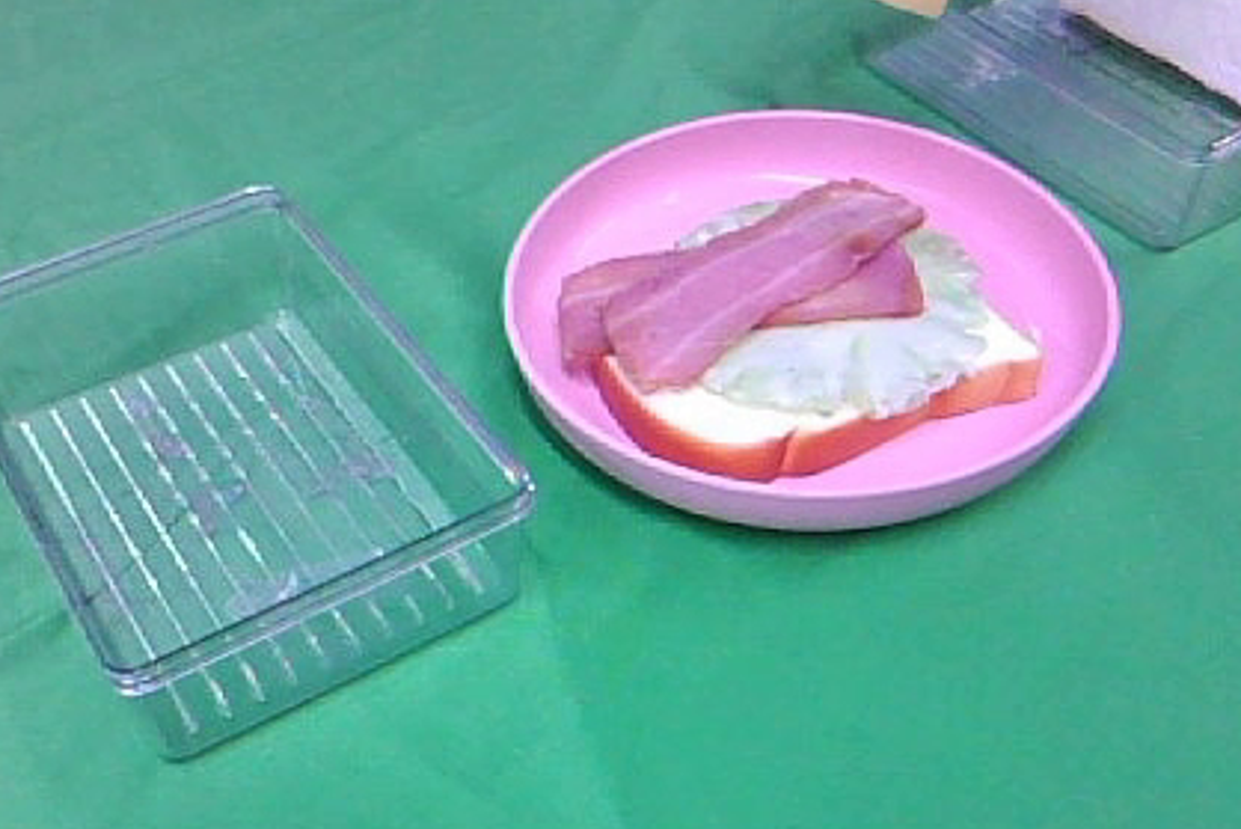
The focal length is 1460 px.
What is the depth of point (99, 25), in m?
0.714
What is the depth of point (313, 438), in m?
0.517
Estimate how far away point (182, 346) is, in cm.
55.0
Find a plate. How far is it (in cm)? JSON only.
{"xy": [645, 194], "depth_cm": 57.2}
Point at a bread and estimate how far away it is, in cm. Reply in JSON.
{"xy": [1221, 10], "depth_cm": 60.7}
